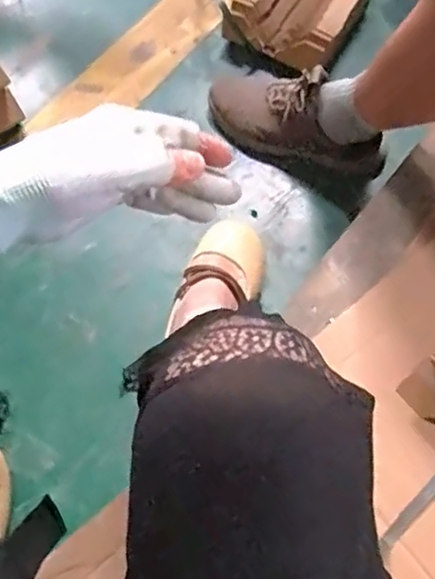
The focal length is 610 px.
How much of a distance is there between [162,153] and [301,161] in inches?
21.09

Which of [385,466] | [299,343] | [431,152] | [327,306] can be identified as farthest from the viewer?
[431,152]

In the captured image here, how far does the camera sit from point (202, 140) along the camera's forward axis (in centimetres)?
36.3

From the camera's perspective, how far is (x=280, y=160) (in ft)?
2.765

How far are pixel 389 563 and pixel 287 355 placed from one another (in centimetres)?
31.9

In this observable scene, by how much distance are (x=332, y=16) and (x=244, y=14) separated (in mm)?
130

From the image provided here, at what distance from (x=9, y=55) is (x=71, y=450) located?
633mm

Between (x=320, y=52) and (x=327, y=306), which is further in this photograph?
(x=320, y=52)

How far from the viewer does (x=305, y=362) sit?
1.014 ft

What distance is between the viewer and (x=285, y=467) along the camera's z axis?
0.336m

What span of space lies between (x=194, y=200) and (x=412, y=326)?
313 mm

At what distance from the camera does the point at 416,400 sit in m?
0.575

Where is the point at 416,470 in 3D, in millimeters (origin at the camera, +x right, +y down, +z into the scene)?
(178, 160, 558)

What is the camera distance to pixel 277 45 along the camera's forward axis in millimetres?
885

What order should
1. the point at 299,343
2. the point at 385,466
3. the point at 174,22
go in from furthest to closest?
the point at 174,22 → the point at 385,466 → the point at 299,343

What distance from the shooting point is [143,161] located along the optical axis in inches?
12.71

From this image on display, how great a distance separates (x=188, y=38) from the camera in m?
0.944

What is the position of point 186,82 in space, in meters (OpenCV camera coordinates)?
(-0.047, -0.319, 0.918)

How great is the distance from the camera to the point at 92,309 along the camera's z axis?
2.480 ft

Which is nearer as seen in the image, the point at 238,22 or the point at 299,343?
the point at 299,343

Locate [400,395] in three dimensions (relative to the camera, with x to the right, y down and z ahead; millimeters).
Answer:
(170, 98, 579)

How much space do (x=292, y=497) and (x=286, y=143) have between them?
57.6cm

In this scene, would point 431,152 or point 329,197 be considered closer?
point 431,152
